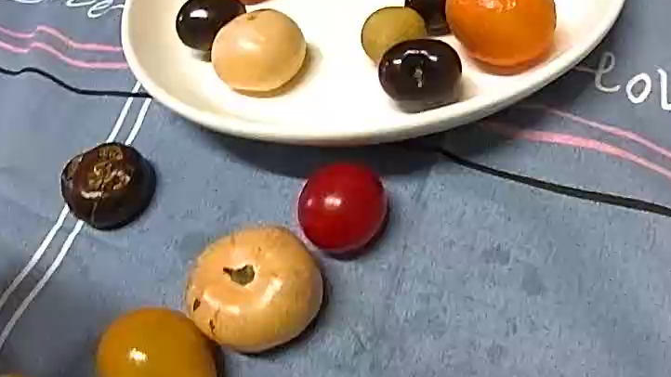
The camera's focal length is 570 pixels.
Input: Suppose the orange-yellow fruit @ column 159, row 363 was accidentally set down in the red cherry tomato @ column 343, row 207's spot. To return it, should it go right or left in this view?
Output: Left.
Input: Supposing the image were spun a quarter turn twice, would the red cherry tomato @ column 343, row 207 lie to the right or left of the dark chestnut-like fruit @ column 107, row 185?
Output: Left.
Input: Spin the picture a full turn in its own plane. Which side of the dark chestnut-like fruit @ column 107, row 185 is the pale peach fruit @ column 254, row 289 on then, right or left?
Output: Right.
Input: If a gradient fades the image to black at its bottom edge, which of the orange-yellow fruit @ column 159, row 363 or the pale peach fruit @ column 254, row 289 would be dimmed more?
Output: The orange-yellow fruit.
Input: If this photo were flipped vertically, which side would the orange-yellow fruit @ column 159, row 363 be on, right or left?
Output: Left.
